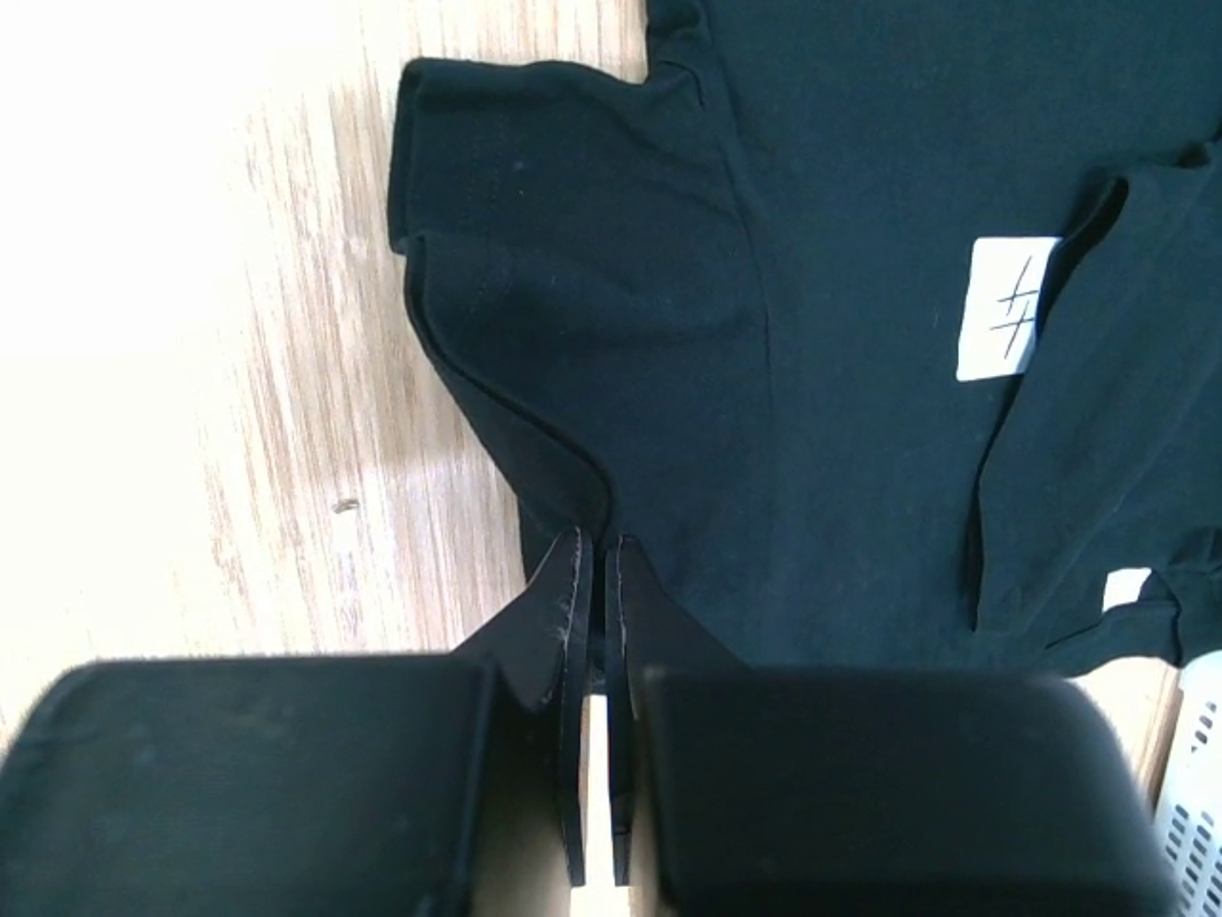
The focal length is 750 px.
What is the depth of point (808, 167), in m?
0.218
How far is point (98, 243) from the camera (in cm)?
16.3
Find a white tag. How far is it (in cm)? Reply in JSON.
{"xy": [1007, 266], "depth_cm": 25.7}
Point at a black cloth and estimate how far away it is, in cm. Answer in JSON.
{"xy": [690, 281], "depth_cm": 21.2}
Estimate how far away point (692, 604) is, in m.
0.249
